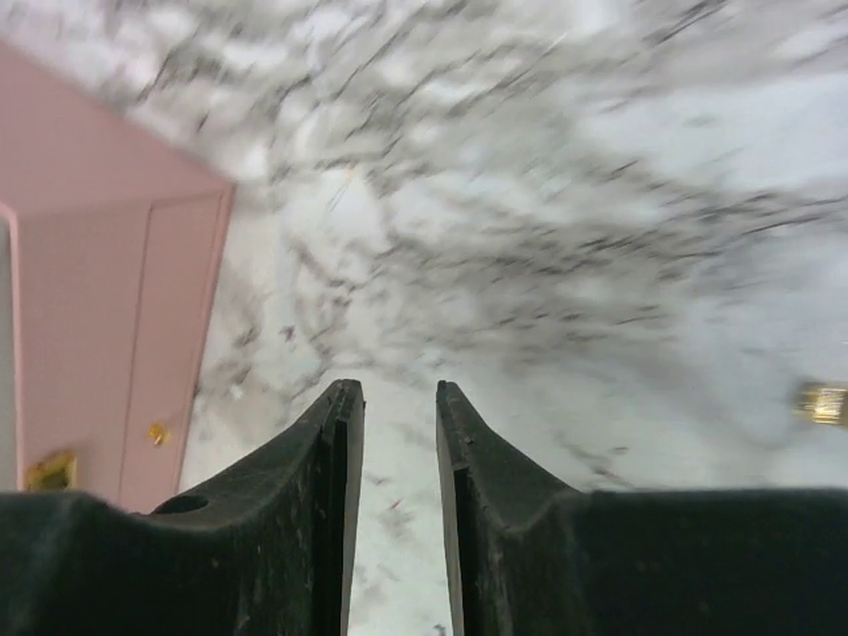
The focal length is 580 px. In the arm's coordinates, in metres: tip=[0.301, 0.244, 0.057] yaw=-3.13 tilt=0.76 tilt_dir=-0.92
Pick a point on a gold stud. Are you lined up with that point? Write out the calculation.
Gold stud: pixel (830, 404)
Where the gripper would land if lowered straight down: (468, 346)
Error right in the picture ≈ 0.097 m
Error up in the picture ≈ 0.000 m
Picture right, in the arm's axes = (cos(yaw), sin(yaw)) = (cos(-3.13), sin(-3.13)) = (-1.000, -0.012)
Picture up, in the arm's axes = (-sin(yaw), cos(yaw)) = (0.012, -1.000)
Move = error right × picture right + error up × picture up = 0.097 × (-1.000, -0.012) + 0.000 × (0.012, -1.000) = (-0.097, -0.001) m
Goal = tip + move = (0.301, 0.244) + (-0.097, -0.001) = (0.204, 0.243) m
Distance to move = √((-0.097)² + (-0.001)²) = 0.097 m
Lined up (within 0.02 m)? 0.097 ≥ 0.02, so no
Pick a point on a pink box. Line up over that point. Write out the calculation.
Pink box: pixel (111, 208)
Where the gripper would land if lowered straight down: (468, 346)
Error right in the picture ≈ -0.093 m
Error up in the picture ≈ 0.045 m
Picture right, in the arm's axes = (cos(yaw), sin(yaw)) = (cos(-3.13), sin(-3.13)) = (-1.000, -0.012)
Picture up, in the arm's axes = (-sin(yaw), cos(yaw)) = (0.012, -1.000)
Move = error right × picture right + error up × picture up = -0.093 × (-1.000, -0.012) + 0.045 × (0.012, -1.000) = (0.094, -0.044) m
Goal = tip + move = (0.301, 0.244) + (0.094, -0.044) = (0.395, 0.200) m
Distance to move = √(0.094² + (-0.044)²) = 0.104 m
Lined up before moving (within 0.02 m)? 0.104 ≥ 0.02, so no
